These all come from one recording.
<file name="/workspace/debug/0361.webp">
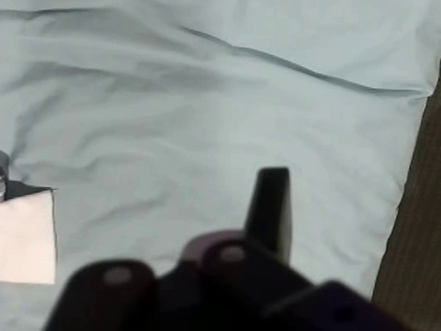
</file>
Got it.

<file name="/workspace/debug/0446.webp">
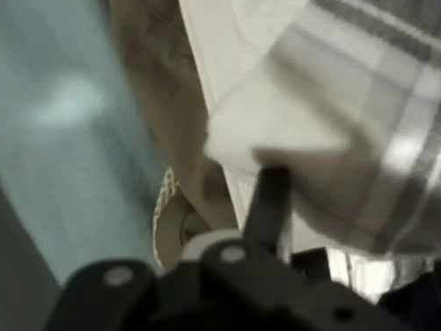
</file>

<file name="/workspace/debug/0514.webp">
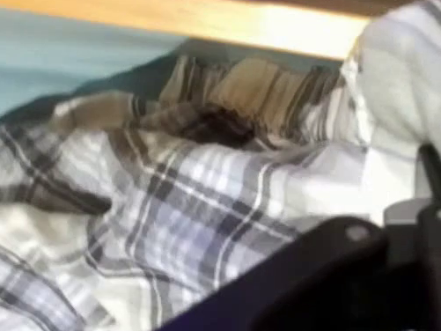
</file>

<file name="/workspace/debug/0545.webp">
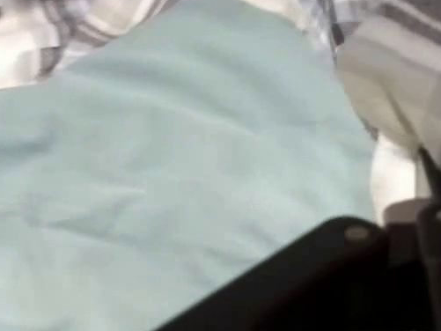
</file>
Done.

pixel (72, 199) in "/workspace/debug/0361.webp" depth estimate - 665 mm
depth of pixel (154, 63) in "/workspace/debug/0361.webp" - 605 mm
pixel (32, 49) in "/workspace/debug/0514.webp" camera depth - 436 mm
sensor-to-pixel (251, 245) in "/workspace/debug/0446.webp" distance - 121 mm
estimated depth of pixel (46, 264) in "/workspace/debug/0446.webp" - 294 mm
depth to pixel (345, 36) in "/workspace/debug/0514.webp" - 224 mm
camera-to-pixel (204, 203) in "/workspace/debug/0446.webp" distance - 259 mm
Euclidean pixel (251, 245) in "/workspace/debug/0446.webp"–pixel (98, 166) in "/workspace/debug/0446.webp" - 161 mm
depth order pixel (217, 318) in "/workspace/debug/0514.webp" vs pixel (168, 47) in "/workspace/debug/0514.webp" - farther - Pixel (168, 47) in "/workspace/debug/0514.webp"
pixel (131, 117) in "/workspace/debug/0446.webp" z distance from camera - 263 mm
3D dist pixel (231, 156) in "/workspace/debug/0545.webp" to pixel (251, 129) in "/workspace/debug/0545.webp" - 28 mm
